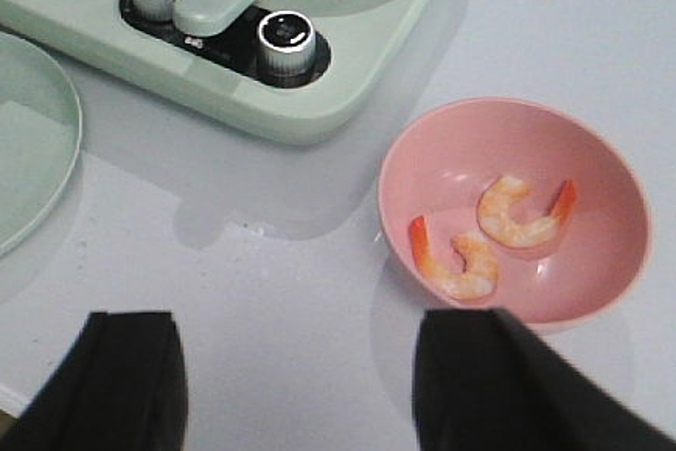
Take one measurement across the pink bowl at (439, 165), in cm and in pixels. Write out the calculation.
Physical span ≈ 13.2 cm
Edge pixels: (382, 173), (648, 248)
Span in pixels = √((648 - 382)² + (248 - 173)²) = 276 px
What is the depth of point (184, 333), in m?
0.406
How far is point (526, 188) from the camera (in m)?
0.433
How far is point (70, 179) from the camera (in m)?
0.458
